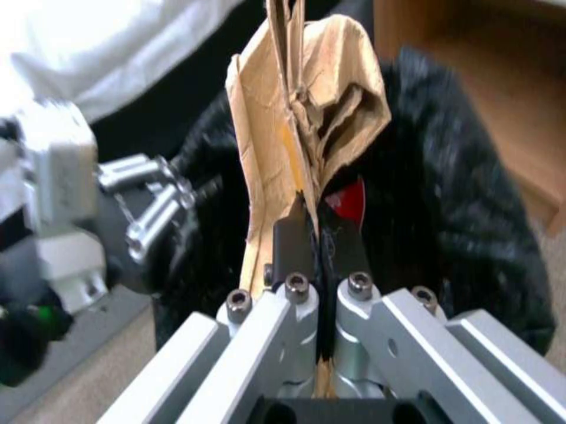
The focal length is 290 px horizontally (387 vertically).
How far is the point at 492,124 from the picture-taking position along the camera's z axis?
52.7 cm

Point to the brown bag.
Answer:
(307, 118)

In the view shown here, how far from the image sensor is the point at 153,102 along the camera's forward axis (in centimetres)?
49.2

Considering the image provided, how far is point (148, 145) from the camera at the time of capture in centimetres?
52.1

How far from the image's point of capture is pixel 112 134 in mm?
476

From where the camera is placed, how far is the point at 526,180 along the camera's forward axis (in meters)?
0.47

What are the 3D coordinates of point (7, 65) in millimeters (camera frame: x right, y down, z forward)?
(-300, -121, 311)

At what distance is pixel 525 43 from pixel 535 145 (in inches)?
8.52

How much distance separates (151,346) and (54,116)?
0.51 meters

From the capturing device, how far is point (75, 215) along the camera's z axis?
18.1 cm

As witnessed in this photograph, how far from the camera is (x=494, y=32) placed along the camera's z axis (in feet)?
2.06

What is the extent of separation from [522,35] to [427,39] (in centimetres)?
18.0

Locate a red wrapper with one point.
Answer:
[348,201]

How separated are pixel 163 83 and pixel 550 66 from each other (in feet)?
2.35

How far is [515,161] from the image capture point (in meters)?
0.48

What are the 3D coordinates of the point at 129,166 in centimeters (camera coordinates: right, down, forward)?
(-11.7, -2.6, 21.6)

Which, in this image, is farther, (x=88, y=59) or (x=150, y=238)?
(x=88, y=59)

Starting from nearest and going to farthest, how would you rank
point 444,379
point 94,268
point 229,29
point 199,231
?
point 444,379 < point 94,268 < point 199,231 < point 229,29

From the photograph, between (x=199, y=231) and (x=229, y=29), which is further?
(x=229, y=29)
